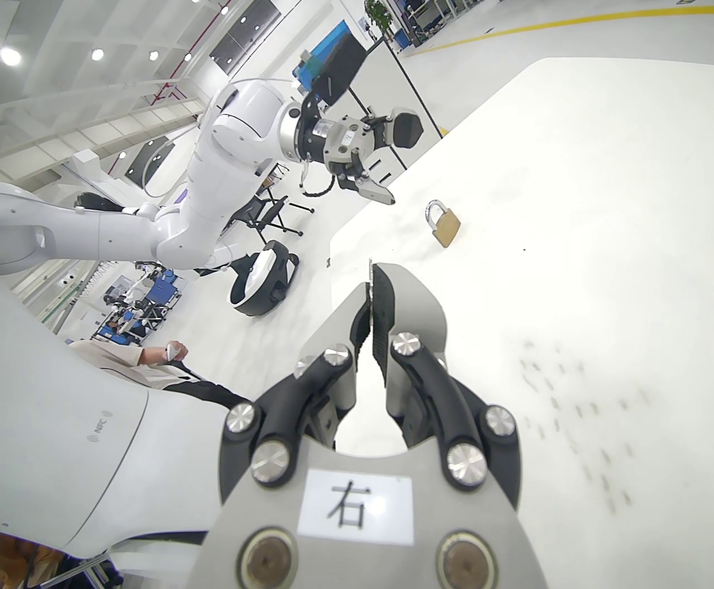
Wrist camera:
Relative to the camera, the padlock at column 444, row 225 sits at a depth of 0.36 m.
The spot at column 121, row 22 appears at a camera distance of 3.31 m.
The spot at column 437, row 73 and the padlock at column 444, row 225 sit about 4.30 m from each other.
Of the spot at column 83, row 106 and the spot at column 211, row 23, the shallower in depth is the spot at column 83, row 106.
The depth of the spot at column 437, row 73 is 3.50 m.
The depth of the spot at column 277, row 229 is 3.96 m.
From the viewpoint of this photo, the spot at column 146, row 41 is 4.03 m away.
Measured in 3D, the distance from the spot at column 143, row 24 to the spot at column 277, row 229 is 3.86 m.
